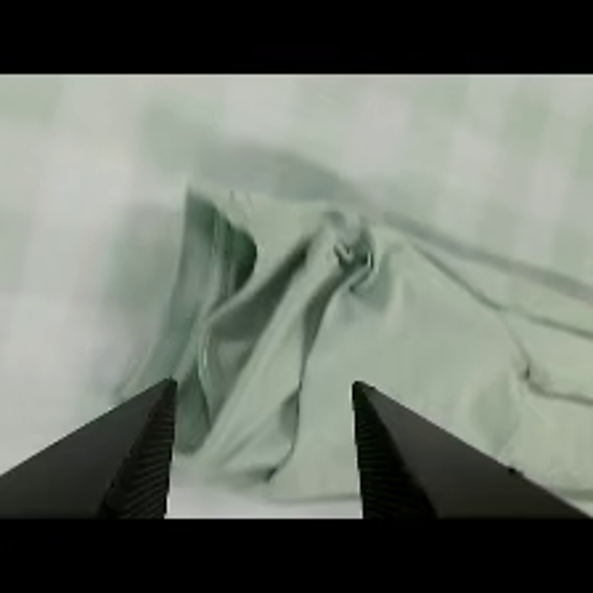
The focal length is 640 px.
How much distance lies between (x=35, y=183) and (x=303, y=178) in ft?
0.460

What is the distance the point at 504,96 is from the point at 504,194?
0.205 feet

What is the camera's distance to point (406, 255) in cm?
38.2

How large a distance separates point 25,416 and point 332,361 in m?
0.165

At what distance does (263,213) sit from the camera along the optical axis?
0.323 meters

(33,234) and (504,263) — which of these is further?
(504,263)

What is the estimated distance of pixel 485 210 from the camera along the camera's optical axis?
1.364ft

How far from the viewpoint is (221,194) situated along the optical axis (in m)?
0.314

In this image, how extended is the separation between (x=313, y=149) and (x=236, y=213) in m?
0.068

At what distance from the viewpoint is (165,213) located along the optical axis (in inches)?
12.56

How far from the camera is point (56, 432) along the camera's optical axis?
311mm

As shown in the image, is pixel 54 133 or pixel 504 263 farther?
pixel 504 263

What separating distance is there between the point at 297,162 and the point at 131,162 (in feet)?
0.303

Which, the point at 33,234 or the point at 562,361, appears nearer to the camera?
the point at 33,234

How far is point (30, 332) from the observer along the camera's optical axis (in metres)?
0.299

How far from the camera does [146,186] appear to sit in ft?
1.026

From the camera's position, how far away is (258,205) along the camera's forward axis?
1.059 feet

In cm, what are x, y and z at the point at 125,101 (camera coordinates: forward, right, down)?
(30.1, -7.1, -9.7)

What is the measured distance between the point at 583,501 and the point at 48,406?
1.355ft

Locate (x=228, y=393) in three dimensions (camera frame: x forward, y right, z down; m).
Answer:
(0.324, -0.024, 0.044)

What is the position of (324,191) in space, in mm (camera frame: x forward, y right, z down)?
(361, 27, -65)
